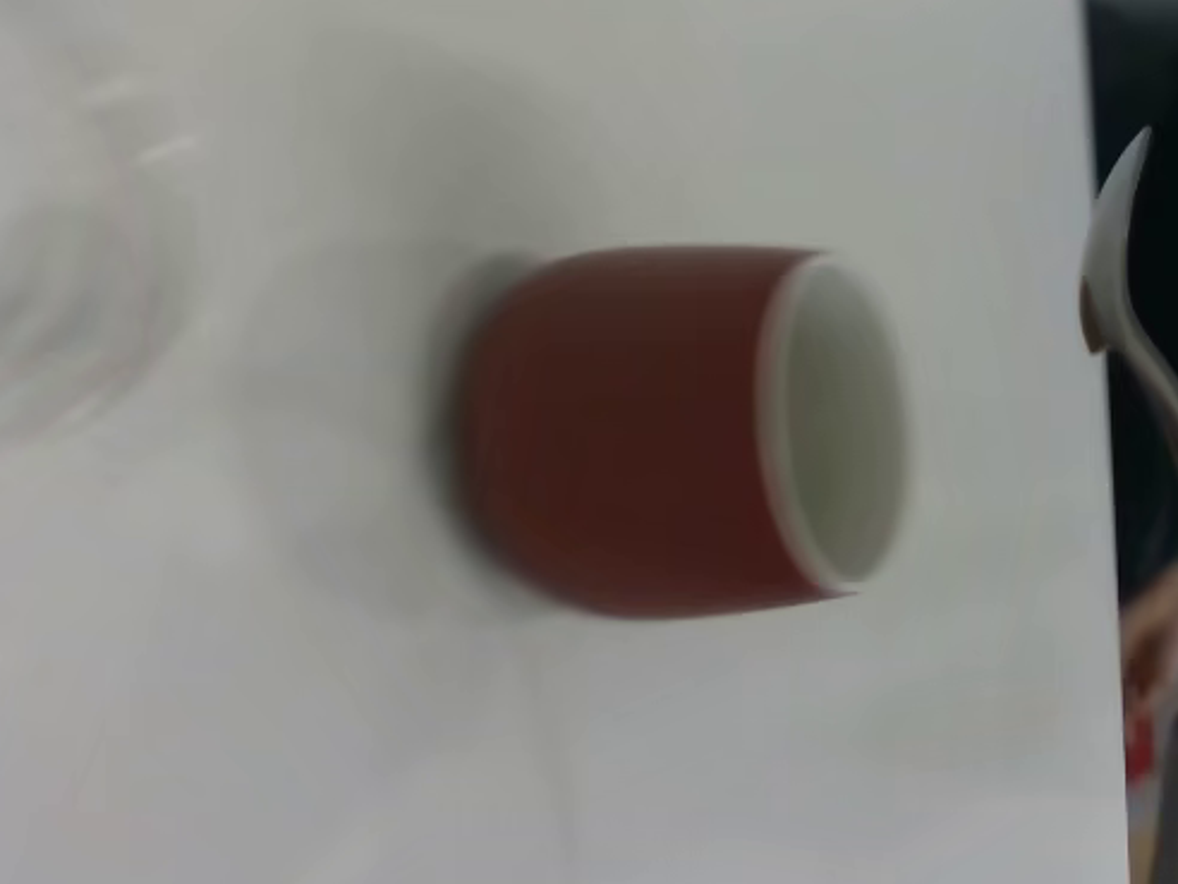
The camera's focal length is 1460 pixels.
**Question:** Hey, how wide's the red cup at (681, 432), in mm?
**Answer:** Roughly 109 mm.

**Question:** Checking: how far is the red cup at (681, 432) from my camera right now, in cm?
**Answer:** Roughly 31.2 cm.

